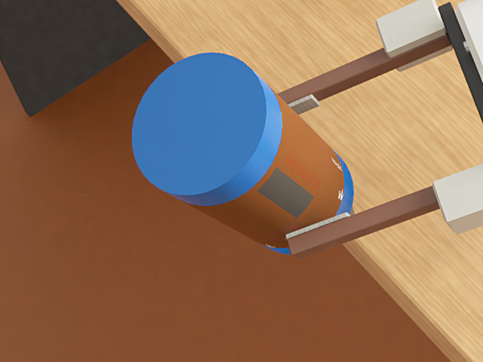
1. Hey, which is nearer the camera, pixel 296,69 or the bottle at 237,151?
bottle at 237,151
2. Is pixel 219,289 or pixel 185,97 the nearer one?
pixel 185,97
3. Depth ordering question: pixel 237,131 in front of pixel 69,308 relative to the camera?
Yep
